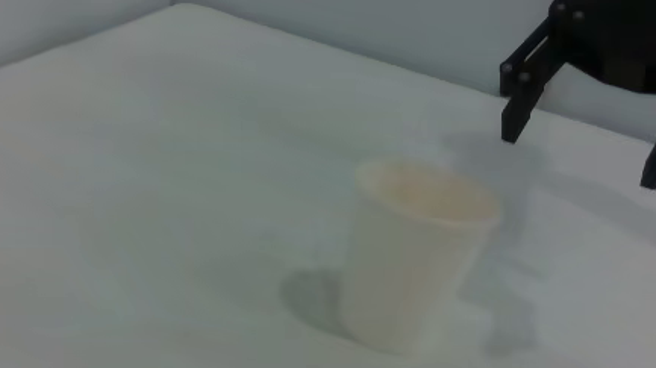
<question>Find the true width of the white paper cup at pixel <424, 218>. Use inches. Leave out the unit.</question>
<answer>2.2</answer>
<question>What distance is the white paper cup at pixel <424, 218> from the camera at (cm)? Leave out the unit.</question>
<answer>41.1</answer>
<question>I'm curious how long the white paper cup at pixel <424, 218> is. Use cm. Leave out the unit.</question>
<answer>9.3</answer>
